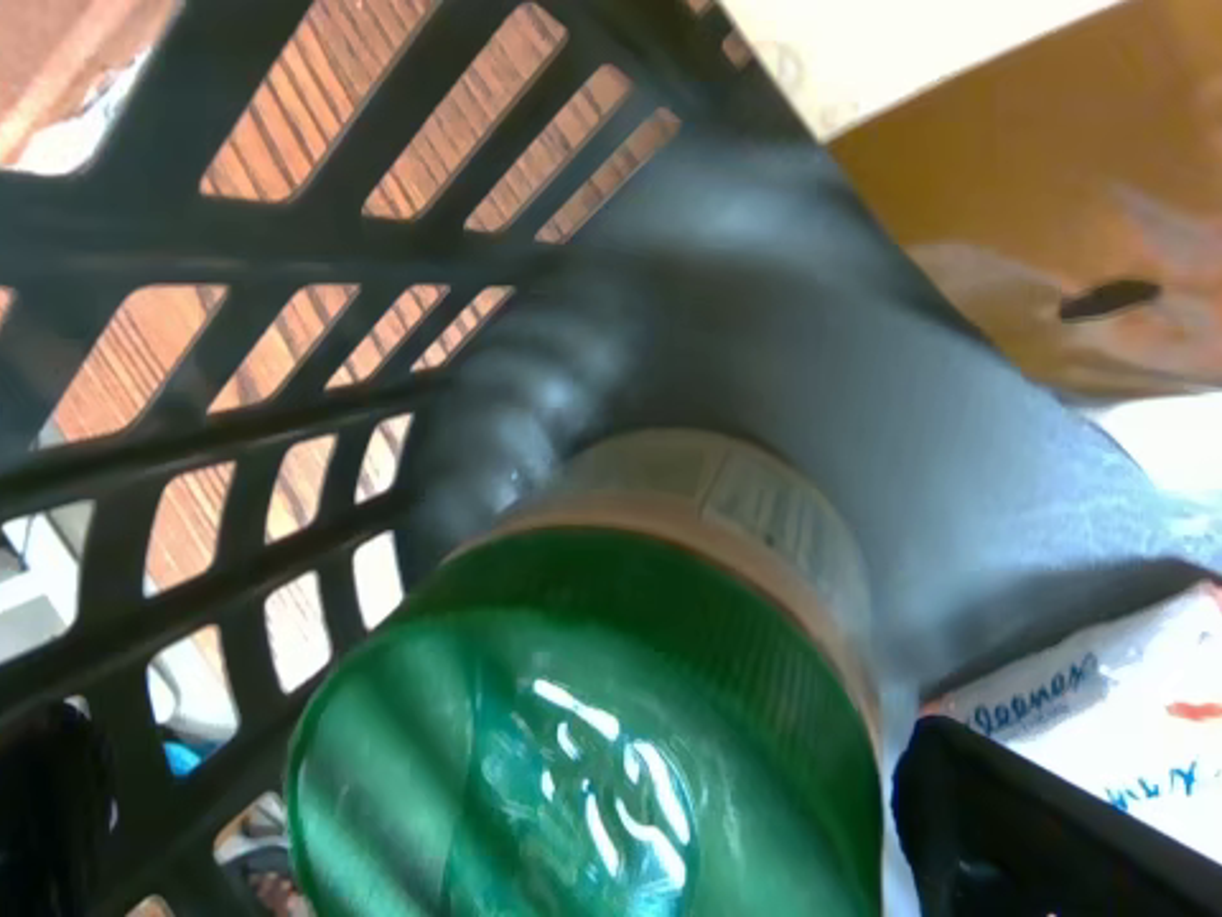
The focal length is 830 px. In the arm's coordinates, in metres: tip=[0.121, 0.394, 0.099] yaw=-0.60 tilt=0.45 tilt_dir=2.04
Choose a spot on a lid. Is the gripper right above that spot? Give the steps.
Lid: at (579, 750)
Spot straight below the gripper: (486, 753)
Offset right in the image: about 0.013 m
Offset up in the image: about 0.008 m
Image right, in the arm's axes = (cos(yaw), sin(yaw)) = (cos(-0.60), sin(-0.60)) = (0.825, -0.565)
Image up, in the arm's axes = (-sin(yaw), cos(yaw)) = (0.565, 0.825)
Move = offset right * image right + offset up * image up = 0.013 * (0.825, -0.565) + 0.008 * (0.565, 0.825) = (0.015, -0.001) m
Target = tip + move = (0.121, 0.394) + (0.015, -0.001) = (0.136, 0.393) m
Length of the move = sqrt(0.015^2 + (-0.001)^2) = 0.015 m
Lined up (within 0.02 m)? 0.015 < 0.02, so yes
